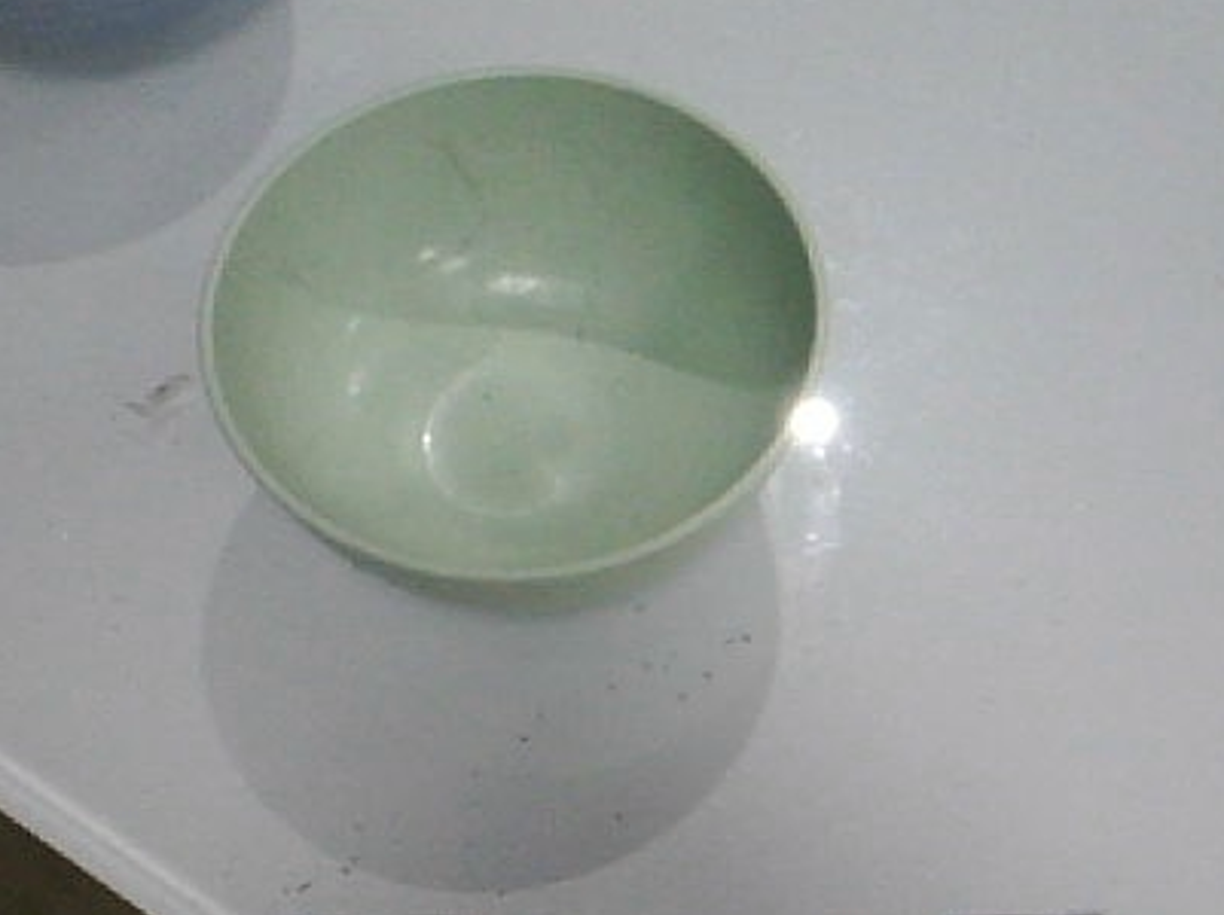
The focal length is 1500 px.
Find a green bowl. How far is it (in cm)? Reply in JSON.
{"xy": [511, 321], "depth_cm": 38.0}
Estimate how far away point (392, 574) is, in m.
0.310
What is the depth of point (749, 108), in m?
0.431
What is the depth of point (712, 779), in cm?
34.5
